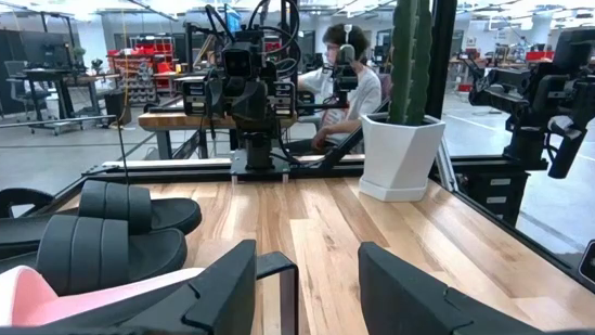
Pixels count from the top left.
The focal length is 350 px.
How far is the strap @ 81,266 from the tool's pointing line, up or down, in the wrist camera image? [metres] Answer in a sentence. The up/down offset of the strap @ 81,266 from the tool axis, in the gripper frame, is 0.096 m down.
left or right to line up w/ the strap @ 81,266? Answer in a sentence. To center on the strap @ 81,266, the arm must translate left.
Give the lateral move that would center the gripper on the pink slide @ 12,301. [metres] Answer in a sentence. The lateral offset of the pink slide @ 12,301 from the gripper fingertips is 0.177 m left.
Can you tell how far the strap @ 81,266 is from the camera? [metres] Answer in a sentence. The strap @ 81,266 sits 0.290 m from the camera.
